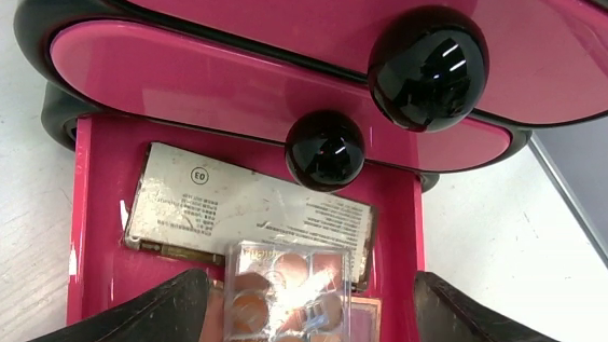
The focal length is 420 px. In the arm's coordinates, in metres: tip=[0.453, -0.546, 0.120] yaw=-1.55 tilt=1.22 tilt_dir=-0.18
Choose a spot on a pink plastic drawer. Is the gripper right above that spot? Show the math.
Pink plastic drawer: at (110, 272)
Where the gripper would land: (252, 299)
Gap right in the image ≈ -0.062 m
Gap up in the image ≈ 0.009 m
Image right, in the arm's axes = (cos(yaw), sin(yaw)) = (cos(-1.55), sin(-1.55)) = (0.021, -1.000)
Image up, in the arm's axes = (-sin(yaw), cos(yaw)) = (1.000, 0.021)
Move = gap right × image right + gap up × image up = -0.062 × (0.021, -1.000) + 0.009 × (1.000, 0.021) = (0.008, 0.062) m
New position = tip + move = (0.453, -0.546) + (0.008, 0.062) = (0.461, -0.484) m
Distance to move = √(0.008² + 0.062²) = 0.063 m
Lined up (within 0.02 m)? 0.063 ≥ 0.02, so no
